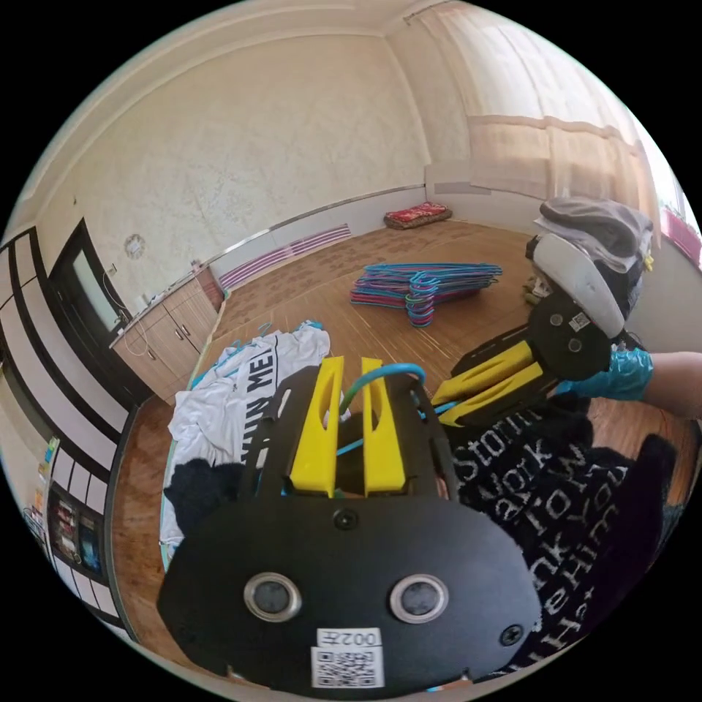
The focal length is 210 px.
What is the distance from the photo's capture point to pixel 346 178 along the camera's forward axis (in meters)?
1.444

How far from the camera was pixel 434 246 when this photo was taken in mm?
1068

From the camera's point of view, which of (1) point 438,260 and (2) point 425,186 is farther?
(2) point 425,186

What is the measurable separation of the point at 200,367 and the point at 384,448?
3.222ft

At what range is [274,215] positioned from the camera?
4.736 feet

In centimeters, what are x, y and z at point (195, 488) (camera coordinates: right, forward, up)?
(-33.2, 29.7, -27.6)

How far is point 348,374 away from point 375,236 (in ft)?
5.063

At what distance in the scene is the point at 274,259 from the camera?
5.326 feet

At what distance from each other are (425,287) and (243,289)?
5.070 feet

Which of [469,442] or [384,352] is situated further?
[384,352]

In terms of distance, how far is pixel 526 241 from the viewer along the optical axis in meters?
0.857

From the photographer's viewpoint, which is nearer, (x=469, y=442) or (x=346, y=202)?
(x=469, y=442)

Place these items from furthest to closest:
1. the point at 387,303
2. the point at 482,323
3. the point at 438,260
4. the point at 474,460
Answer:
the point at 438,260
the point at 387,303
the point at 482,323
the point at 474,460

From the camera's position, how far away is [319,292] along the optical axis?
93.5cm

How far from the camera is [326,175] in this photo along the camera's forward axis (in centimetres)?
137.8

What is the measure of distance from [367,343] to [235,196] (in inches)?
69.62

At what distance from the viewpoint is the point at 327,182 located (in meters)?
1.423

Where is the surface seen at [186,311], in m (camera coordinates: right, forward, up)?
(-1.275, 1.237, 0.337)

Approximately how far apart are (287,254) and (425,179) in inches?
64.63

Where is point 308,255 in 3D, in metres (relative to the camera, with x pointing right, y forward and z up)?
(-0.408, 1.655, 0.879)

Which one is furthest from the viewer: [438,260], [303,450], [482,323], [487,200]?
[487,200]

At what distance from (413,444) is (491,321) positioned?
1.836 feet

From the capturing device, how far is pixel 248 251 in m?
1.523
